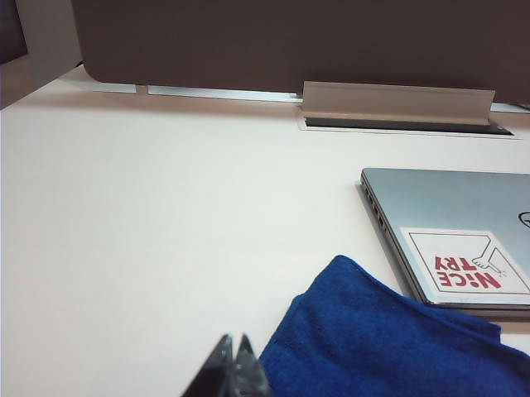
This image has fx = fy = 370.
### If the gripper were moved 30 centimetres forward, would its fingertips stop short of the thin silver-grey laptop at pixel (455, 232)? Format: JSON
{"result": false}

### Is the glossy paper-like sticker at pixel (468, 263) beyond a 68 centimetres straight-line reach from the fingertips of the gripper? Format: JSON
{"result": false}

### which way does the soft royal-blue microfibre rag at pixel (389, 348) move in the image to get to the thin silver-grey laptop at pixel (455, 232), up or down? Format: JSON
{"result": "up"}

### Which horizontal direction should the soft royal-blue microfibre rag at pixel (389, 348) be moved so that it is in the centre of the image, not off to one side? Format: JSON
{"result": "left"}

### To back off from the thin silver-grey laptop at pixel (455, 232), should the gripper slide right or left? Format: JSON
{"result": "left"}

